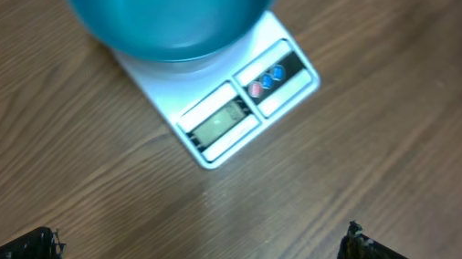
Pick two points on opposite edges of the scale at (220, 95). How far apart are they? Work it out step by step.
Actual size ≈ 15.3 cm
Edges: (160, 113), (278, 21)
Size in pixels = √((278 - 160)² + (113 - 21)²) = 150 px
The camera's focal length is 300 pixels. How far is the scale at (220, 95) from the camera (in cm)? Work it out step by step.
Depth = focal length × actual size / size in pixels = 300 × 15.3 / 150 = 30.6 cm
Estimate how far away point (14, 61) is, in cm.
31.2
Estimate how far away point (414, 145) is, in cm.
31.9
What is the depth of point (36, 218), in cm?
29.9
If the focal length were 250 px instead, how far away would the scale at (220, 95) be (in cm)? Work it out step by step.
Depth = focal length × actual size / size in pixels = 250 × 15.3 / 150 = 25.5 cm
